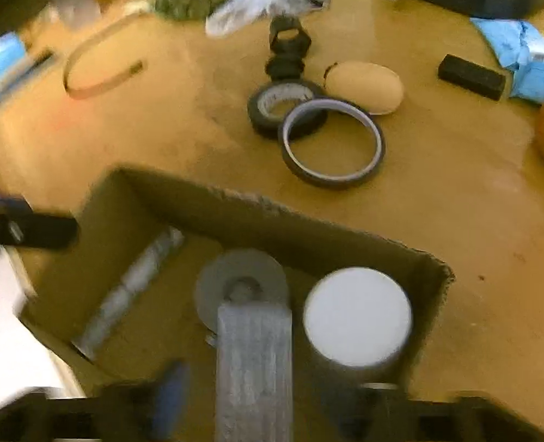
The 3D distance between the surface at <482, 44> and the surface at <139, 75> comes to 425 mm.
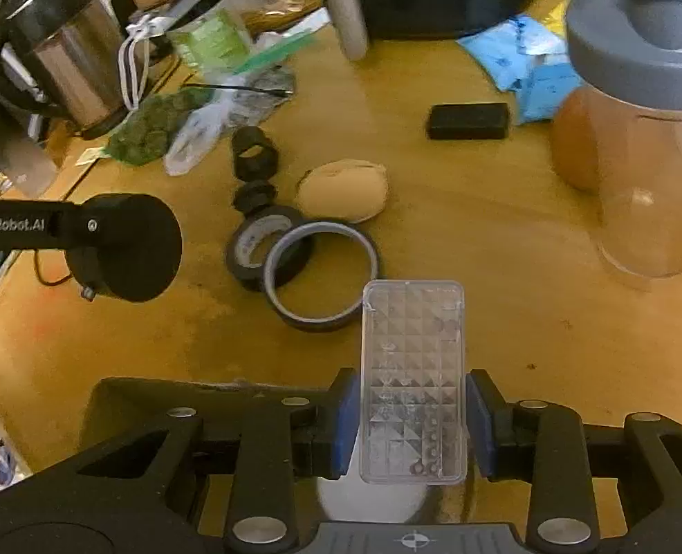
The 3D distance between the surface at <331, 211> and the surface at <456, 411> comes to 267 mm.
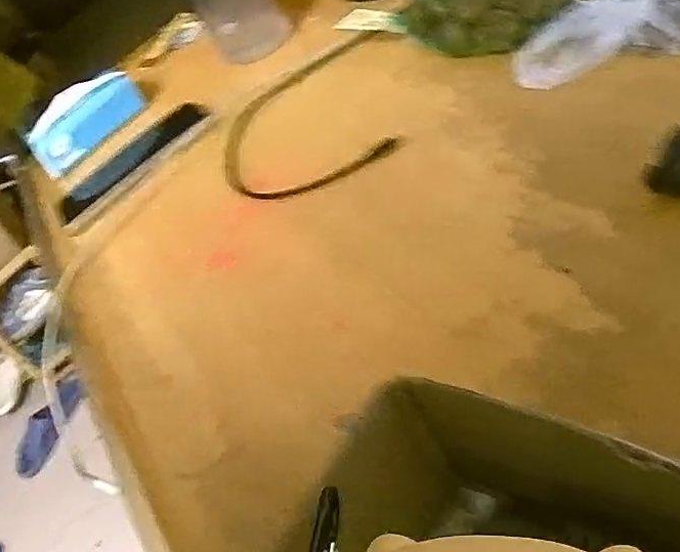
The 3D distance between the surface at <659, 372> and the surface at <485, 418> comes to 107 mm.
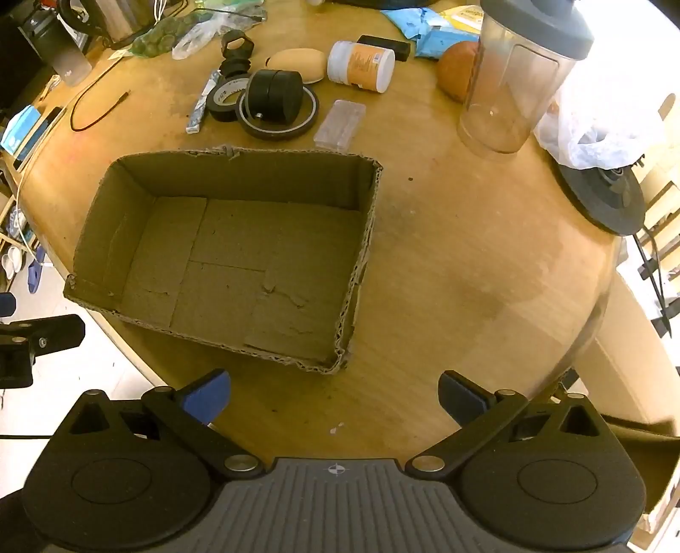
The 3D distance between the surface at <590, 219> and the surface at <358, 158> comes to 265 mm.
